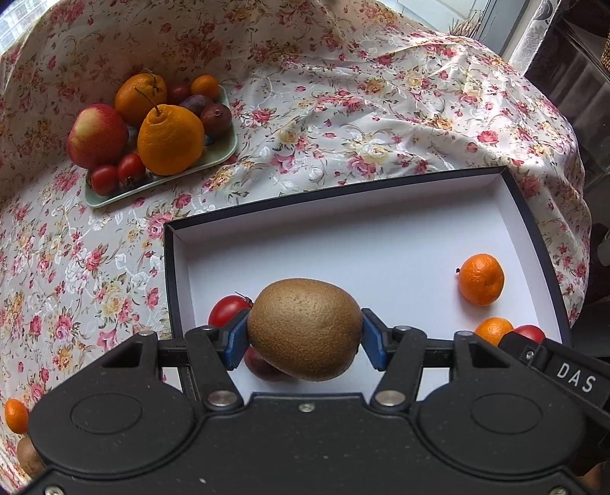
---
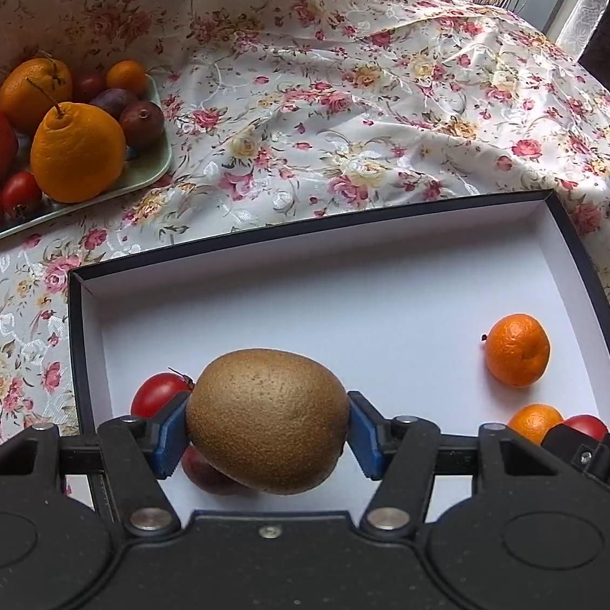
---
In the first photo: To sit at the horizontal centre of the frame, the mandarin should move left.
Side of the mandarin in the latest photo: right.
